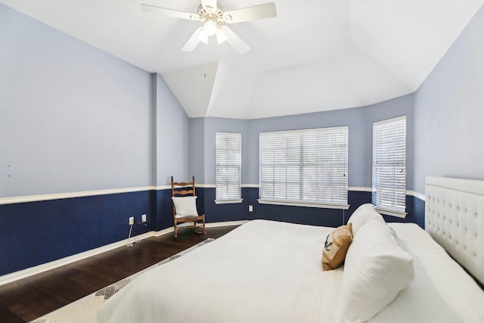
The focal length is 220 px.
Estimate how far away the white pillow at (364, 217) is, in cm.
179.8
